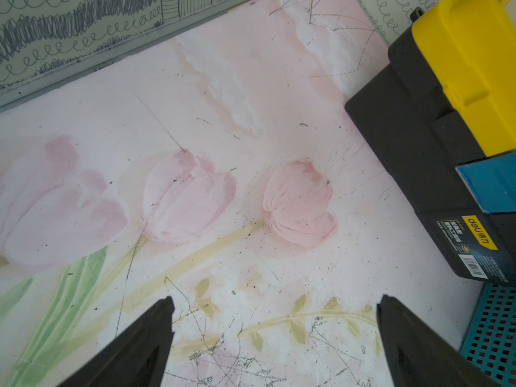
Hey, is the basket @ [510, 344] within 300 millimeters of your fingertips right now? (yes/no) no
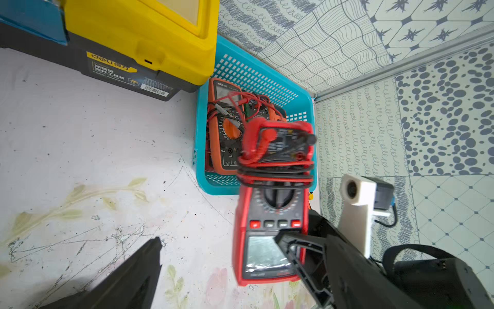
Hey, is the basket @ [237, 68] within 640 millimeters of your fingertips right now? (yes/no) yes
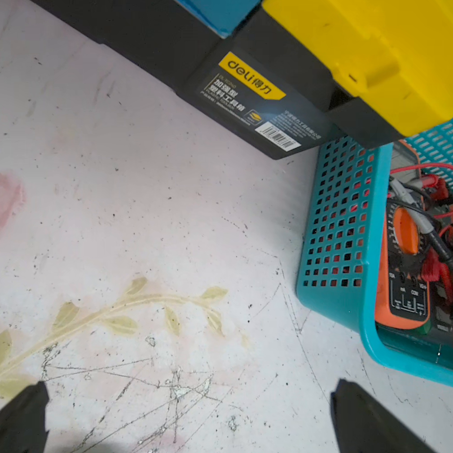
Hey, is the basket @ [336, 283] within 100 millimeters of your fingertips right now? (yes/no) no
